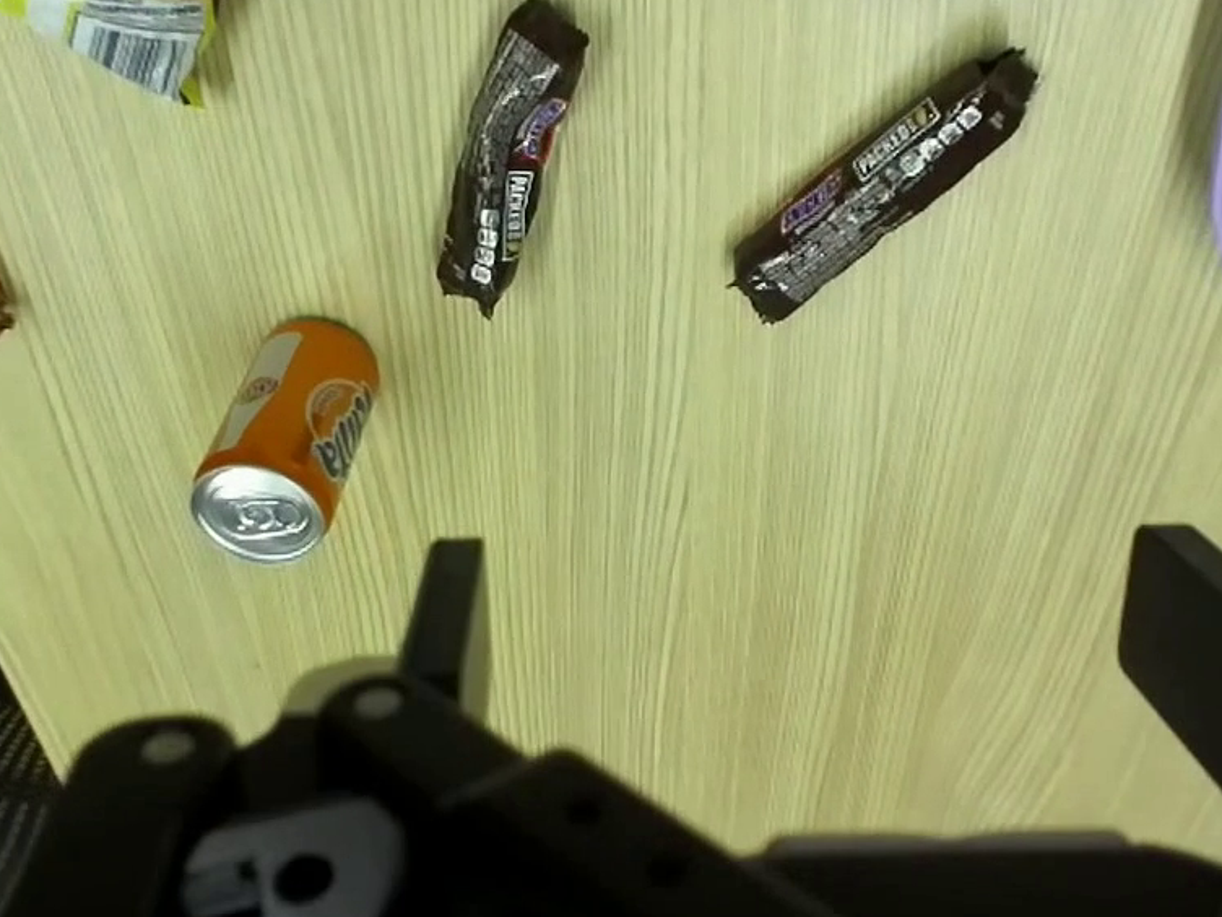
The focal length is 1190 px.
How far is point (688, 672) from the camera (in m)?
0.671
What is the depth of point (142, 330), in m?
0.550
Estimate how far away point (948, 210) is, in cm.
48.1
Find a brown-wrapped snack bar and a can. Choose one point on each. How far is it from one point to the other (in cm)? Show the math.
Brown-wrapped snack bar: at (902, 168), depth ≈ 44.4 cm
Can: at (273, 472), depth ≈ 46.0 cm
Difference in the image plane ≈ 26.5 cm
Depth difference = 46.0 - 44.4 = 1.6 cm
Distance = √(difference in the image plane² + depth difference²) = √(26.5² + 1.6²) = 26.5 cm
